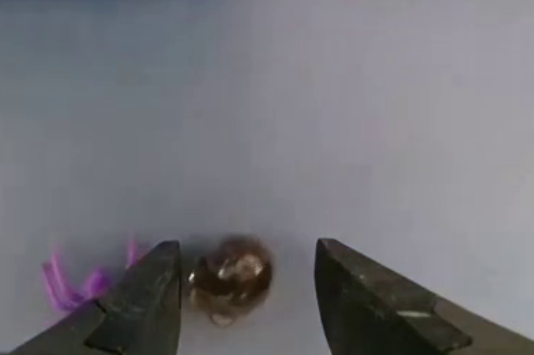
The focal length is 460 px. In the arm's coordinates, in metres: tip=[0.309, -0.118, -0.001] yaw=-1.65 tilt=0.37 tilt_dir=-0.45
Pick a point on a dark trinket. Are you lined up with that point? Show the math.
Dark trinket: at (231, 277)
Going straight down, the gripper lands at: (246, 270)
Error right in the picture ≈ -0.005 m
Error up in the picture ≈ 0.000 m
Picture right, in the arm's axes = (cos(yaw), sin(yaw)) = (cos(-1.65), sin(-1.65)) = (-0.079, -0.997)
Picture up, in the arm's axes = (-sin(yaw), cos(yaw)) = (0.997, -0.079)
Move = error right × picture right + error up × picture up = -0.005 × (-0.079, -0.997) + 0.000 × (0.997, -0.079) = (0.000, 0.005) m
Target = tip + move = (0.309, -0.118) + (0.000, 0.005) = (0.309, -0.113) m
Distance to move = √(0.000² + 0.005²) = 0.005 m
Lined up (within 0.02 m)? 0.005 < 0.02, so yes
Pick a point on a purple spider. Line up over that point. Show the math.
Purple spider: at (93, 281)
Going straight down, the gripper lands at: (246, 270)
Error right in the picture ≈ -0.036 m
Error up in the picture ≈ -0.002 m
Picture right, in the arm's axes = (cos(yaw), sin(yaw)) = (cos(-1.65), sin(-1.65)) = (-0.079, -0.997)
Picture up, in the arm's axes = (-sin(yaw), cos(yaw)) = (0.997, -0.079)
Move = error right × picture right + error up × picture up = -0.036 × (-0.079, -0.997) + (-0.002) × (0.997, -0.079) = (0.001, 0.036) m
Target = tip + move = (0.309, -0.118) + (0.001, 0.036) = (0.310, -0.082) m
Distance to move = √(0.001² + 0.036²) = 0.036 m
Lined up to begin with (within 0.02 m)? 0.036 ≥ 0.02, so no
